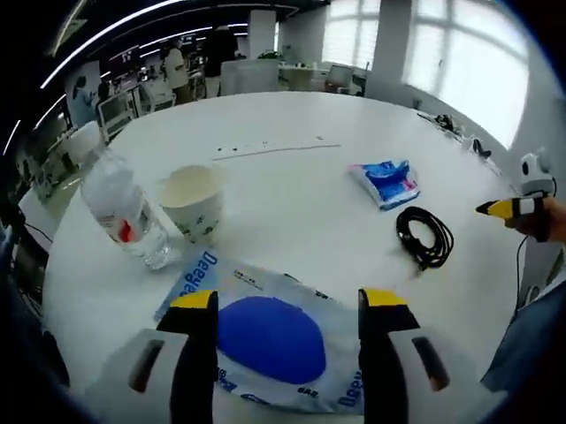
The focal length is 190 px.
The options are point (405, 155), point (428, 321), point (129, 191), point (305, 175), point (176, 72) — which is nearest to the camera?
point (129, 191)

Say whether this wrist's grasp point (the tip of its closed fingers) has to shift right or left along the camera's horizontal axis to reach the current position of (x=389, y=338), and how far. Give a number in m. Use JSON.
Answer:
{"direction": "right", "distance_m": 0.045}

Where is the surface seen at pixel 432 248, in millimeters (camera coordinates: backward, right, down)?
(-210, 210, 56)

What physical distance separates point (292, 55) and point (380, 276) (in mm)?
5882

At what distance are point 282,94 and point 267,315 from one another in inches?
34.73

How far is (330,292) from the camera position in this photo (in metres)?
0.181

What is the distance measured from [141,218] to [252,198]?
16.1 cm

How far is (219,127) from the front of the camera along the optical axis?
1.469 ft

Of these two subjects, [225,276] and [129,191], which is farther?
[225,276]

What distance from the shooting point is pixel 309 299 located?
6.39 inches

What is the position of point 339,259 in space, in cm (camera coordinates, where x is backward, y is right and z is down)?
(-21.0, 5.9, 5.7)

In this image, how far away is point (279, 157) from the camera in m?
0.349

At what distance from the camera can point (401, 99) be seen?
4.130 ft

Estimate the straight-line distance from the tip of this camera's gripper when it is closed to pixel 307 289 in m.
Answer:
0.054

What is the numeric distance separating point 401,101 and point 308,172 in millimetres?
1670

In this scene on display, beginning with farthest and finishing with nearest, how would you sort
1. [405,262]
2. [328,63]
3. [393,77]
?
[328,63] > [393,77] > [405,262]

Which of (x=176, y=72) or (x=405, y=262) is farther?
(x=176, y=72)

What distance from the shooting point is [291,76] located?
258.5 centimetres

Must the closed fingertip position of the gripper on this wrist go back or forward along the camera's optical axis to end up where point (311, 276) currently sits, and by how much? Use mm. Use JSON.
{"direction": "forward", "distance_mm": 70}

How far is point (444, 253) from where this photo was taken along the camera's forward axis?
0.690ft

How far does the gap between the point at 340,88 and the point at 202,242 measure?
2.652m

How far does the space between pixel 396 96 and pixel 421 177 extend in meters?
1.459

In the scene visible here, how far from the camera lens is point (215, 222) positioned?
0.184m

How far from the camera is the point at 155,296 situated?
0.155 metres

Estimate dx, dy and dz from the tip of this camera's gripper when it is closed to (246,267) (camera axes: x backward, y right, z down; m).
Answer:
(-0.053, -0.040, 0.006)

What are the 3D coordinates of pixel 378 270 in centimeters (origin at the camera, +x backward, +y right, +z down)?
(-20.0, 10.8, 7.3)

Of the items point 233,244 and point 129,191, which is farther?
point 233,244
